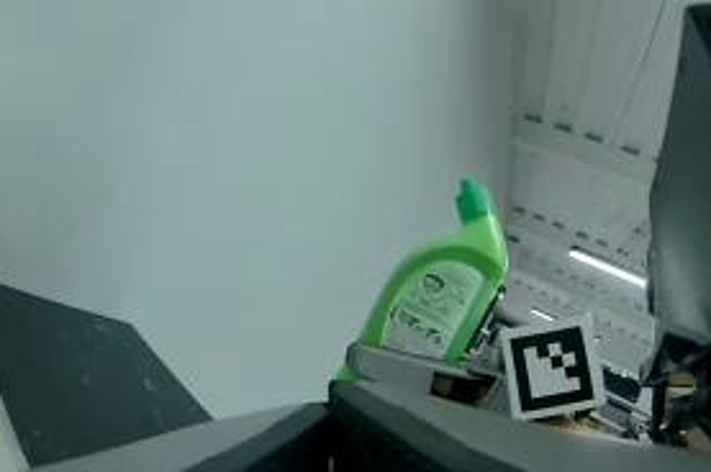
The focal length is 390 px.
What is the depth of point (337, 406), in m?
0.099
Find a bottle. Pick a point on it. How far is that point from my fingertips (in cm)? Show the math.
Where the fingertips would meet: pixel (353, 376), depth ≈ 11.0 cm
Bottle: pixel (437, 288), depth ≈ 32.3 cm
Forward = object depth - fingertip depth = 32.3 - 11.0 = 21.3 cm
Right of the fingertips ≈ 8.7 cm
Down from the fingertips ≈ 2.5 cm
Total distance = √(forward² + right² + down²) = √(21.3² + 8.7² + 2.5²) = 23.1 cm
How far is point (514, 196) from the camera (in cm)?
377.7
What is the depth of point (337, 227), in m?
1.114
